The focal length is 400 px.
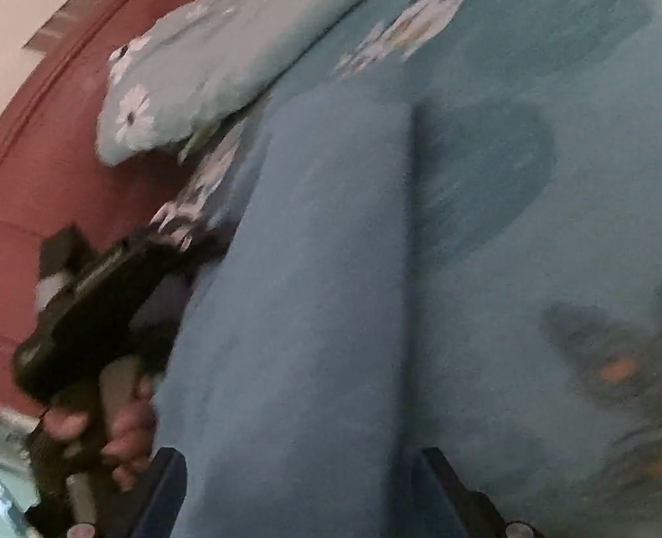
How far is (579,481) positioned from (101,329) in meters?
0.233

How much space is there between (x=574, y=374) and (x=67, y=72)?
4.352 ft

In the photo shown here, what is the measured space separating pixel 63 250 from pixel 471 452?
0.881 ft

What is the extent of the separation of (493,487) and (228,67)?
2.383ft

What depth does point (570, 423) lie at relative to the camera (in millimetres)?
84

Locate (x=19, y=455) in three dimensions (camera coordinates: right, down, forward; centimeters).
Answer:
(-74.2, 40.4, 65.2)

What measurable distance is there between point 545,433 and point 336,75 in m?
0.395

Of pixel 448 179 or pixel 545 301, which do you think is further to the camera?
pixel 448 179

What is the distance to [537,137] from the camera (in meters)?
0.134

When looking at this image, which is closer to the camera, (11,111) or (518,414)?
(518,414)

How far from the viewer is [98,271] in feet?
0.633

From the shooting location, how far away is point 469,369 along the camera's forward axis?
4.67 inches

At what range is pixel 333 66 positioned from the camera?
0.414 m

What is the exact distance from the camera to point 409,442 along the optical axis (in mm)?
123

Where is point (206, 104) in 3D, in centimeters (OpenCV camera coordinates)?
(-22.1, -32.0, 68.2)

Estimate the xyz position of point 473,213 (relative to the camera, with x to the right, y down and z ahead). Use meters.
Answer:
(0.054, -0.023, 0.145)

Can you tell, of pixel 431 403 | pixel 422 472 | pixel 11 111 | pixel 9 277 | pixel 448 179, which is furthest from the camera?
pixel 11 111

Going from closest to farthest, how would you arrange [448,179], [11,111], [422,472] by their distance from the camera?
[422,472]
[448,179]
[11,111]

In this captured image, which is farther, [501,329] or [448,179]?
[448,179]

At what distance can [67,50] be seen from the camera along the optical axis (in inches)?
36.31

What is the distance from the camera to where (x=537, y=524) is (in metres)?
0.077

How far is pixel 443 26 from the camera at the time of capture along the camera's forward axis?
0.814 ft

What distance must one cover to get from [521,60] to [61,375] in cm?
29.8
